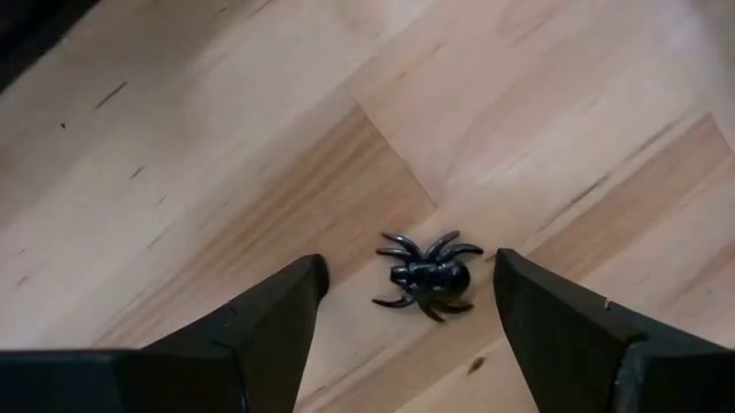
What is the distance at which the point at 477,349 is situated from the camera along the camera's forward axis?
0.10 m

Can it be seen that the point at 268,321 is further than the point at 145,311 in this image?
No

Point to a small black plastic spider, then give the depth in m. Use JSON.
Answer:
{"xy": [427, 274], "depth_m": 0.093}

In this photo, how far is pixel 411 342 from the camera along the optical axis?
3.88 inches

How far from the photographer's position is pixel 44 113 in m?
0.08

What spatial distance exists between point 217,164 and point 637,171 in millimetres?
101

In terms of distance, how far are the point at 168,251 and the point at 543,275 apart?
3.57 inches

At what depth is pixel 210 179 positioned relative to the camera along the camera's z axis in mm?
87

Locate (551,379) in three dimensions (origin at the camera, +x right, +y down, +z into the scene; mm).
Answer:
(37, 36, 77)

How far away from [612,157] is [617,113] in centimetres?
1.1

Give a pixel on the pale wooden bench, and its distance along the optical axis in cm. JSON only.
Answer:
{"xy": [230, 150], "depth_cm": 8.6}

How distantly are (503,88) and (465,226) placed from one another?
0.03 m

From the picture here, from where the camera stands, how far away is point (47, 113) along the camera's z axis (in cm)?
8.2

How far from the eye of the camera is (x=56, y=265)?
0.296 feet

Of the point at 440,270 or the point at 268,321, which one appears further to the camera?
the point at 440,270

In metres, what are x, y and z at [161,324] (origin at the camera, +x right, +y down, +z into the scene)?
(-0.055, 0.030, 0.095)

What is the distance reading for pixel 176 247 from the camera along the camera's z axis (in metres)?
0.09

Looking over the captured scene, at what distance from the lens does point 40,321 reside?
9.3 cm
